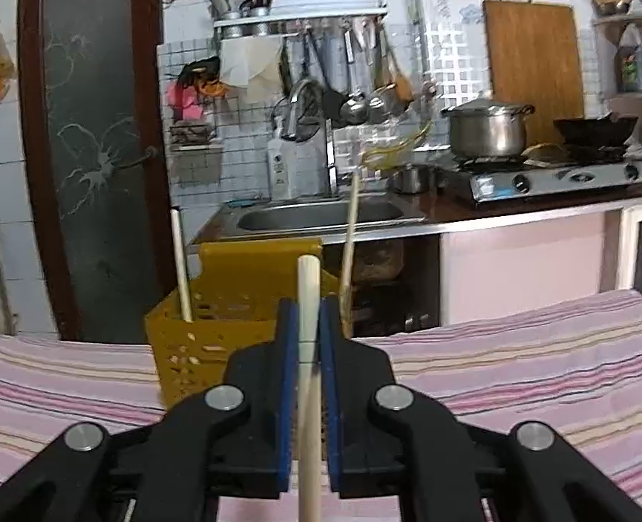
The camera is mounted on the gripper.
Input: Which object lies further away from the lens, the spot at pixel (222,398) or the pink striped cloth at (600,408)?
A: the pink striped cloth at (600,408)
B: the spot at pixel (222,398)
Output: A
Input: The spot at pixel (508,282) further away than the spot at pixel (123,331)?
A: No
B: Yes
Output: A
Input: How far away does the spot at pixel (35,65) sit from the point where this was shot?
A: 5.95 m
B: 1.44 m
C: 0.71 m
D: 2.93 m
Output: B
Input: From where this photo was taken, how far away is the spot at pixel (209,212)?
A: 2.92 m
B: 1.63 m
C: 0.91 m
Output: B
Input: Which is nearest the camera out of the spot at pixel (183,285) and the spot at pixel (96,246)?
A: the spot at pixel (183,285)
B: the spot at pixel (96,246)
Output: A
